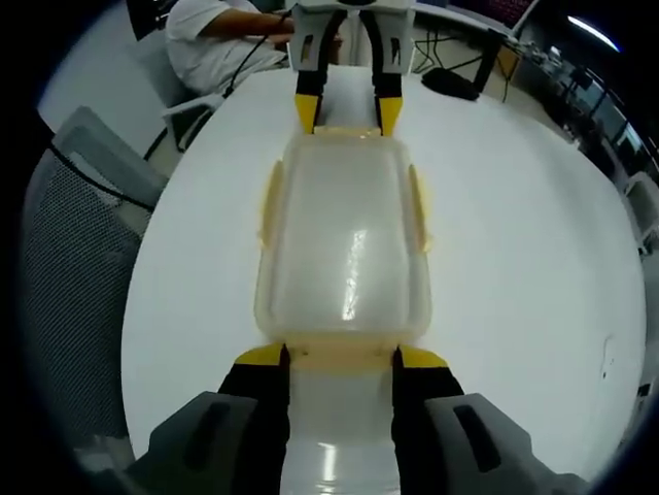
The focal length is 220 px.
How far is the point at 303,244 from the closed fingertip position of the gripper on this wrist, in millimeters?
69

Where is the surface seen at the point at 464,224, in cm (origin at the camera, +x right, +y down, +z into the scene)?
(10.3, -2.2, 15.5)

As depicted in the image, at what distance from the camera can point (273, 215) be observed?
14.2cm

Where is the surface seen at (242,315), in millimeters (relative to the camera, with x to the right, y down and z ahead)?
(-64, 43, 132)

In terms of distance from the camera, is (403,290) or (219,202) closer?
(403,290)

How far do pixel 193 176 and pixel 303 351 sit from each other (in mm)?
202

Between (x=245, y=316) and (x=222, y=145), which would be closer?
(x=245, y=316)

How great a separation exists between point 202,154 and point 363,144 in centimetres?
18.0

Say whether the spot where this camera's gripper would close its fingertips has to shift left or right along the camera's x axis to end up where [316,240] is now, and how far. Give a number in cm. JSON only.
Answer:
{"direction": "left", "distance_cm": 2.5}

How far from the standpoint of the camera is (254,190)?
17.0cm

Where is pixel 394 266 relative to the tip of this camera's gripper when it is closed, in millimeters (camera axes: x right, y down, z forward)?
(24, -46, 5)

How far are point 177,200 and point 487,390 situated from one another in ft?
1.035

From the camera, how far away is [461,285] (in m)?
0.136

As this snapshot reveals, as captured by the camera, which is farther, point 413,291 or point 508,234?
point 508,234

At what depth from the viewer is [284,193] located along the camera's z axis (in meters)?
0.153

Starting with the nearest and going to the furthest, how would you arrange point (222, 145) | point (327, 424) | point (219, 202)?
1. point (327, 424)
2. point (219, 202)
3. point (222, 145)

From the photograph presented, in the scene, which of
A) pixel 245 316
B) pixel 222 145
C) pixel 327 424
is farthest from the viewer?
pixel 222 145

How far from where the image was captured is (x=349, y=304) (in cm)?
12.3

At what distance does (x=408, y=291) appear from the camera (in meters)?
0.127

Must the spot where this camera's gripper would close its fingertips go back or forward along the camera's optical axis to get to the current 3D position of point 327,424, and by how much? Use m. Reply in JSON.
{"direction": "back", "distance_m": 0.024}

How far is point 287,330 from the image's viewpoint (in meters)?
0.117

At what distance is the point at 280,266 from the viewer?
13.3 cm

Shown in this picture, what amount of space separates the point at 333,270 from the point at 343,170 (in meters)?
0.082

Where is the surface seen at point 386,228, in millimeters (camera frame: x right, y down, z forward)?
(33, -15, 143)

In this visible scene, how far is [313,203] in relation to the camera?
5.92 inches

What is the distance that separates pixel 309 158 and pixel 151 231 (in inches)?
6.83

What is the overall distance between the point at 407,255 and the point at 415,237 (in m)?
0.014
